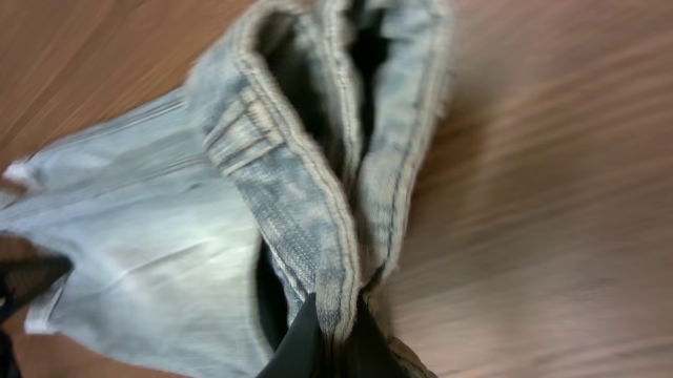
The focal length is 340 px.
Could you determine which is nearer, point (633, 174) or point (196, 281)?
point (633, 174)

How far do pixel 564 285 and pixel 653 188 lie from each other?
72mm

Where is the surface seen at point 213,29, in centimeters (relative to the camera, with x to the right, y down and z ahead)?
(-9.1, -12.0, 25.8)

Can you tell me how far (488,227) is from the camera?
0.217m

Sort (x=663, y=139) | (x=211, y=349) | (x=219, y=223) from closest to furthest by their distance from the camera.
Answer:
(x=663, y=139), (x=219, y=223), (x=211, y=349)

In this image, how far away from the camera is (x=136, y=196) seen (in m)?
0.311

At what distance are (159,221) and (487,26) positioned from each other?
11.64 inches

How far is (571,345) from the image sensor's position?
0.215 m

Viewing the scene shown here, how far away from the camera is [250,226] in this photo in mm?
267

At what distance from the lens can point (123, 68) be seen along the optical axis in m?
0.301

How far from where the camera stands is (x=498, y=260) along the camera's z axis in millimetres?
220

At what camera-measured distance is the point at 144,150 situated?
29.9 centimetres

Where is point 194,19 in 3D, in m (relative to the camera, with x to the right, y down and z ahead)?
(-0.108, -0.131, 0.262)

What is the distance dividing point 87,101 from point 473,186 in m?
0.356

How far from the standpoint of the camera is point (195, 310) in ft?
1.014

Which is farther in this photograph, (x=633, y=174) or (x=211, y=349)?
(x=211, y=349)

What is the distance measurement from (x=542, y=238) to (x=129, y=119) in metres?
0.340
